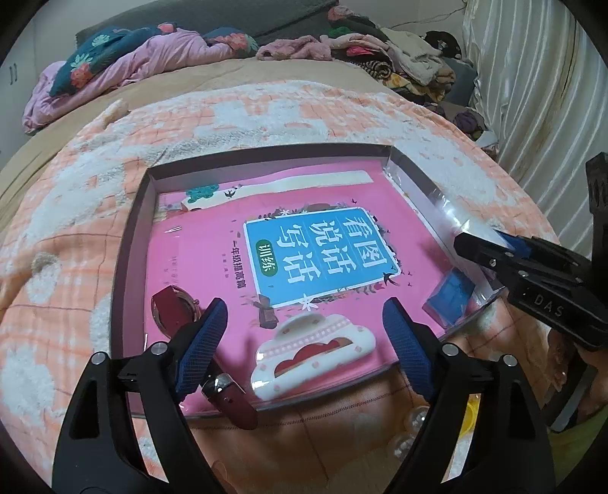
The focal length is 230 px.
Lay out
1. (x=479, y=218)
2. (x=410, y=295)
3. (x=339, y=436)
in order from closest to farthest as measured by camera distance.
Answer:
(x=339, y=436)
(x=410, y=295)
(x=479, y=218)

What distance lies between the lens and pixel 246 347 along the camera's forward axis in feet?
0.464

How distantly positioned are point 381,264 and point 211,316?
14.9cm

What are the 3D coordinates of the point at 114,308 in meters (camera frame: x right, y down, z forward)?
(-0.120, 0.042, 0.109)

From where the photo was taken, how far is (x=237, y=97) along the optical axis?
450mm

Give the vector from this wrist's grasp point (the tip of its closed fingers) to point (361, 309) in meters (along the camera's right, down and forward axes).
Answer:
(0.044, 0.016, 0.037)

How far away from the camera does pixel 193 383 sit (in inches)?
2.68

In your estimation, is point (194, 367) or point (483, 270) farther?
point (483, 270)

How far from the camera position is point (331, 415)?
0.386ft

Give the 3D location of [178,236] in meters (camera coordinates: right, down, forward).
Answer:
(-0.114, -0.005, 0.191)

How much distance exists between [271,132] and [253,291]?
271 millimetres

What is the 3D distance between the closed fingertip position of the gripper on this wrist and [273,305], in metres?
0.040

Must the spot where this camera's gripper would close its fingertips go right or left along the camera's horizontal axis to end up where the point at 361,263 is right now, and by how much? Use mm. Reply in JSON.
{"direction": "right", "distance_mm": 50}

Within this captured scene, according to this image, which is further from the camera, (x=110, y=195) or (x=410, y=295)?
(x=110, y=195)

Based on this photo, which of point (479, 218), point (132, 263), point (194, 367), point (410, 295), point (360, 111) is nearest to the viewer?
point (194, 367)

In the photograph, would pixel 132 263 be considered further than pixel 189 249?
No

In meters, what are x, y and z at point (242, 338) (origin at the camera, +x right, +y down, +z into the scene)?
(-0.041, 0.065, 0.145)

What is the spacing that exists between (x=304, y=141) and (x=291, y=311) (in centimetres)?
26.1

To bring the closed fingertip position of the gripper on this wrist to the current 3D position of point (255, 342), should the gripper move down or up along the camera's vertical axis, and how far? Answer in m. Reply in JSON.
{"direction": "down", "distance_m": 0.033}

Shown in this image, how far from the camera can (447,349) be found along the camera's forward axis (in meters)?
0.067

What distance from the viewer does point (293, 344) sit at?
0.122 m

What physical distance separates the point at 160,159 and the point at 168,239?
0.154 metres

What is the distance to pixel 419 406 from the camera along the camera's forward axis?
0.121 meters

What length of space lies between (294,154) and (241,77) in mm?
623

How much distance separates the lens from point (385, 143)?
36.4 cm

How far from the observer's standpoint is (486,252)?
12.7 cm

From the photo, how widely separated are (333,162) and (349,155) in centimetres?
2.3
